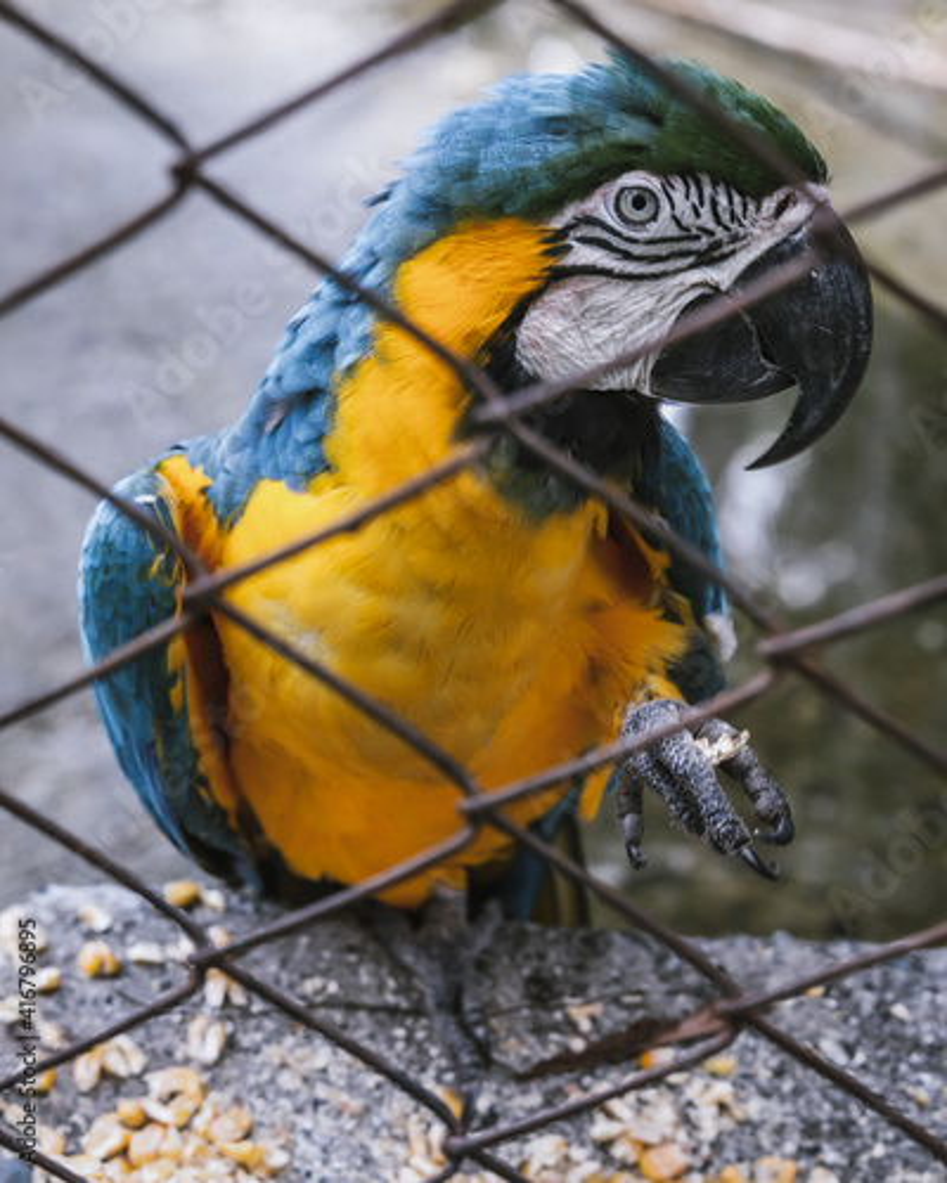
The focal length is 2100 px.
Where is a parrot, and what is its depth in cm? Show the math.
Position in the image: (498, 533)
Opposite edges: (235, 881), (754, 93)
Size in pixels = √((754 − 235)² + (881 − 93)²) = 944 px
Real size ≈ 36.0 cm
Depth = focal length × real size ÷ size in pixels = 2100 × 36.0 ÷ 944 = 80.1 cm
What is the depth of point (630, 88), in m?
0.729
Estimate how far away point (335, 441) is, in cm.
79.5
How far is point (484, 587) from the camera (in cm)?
79.8
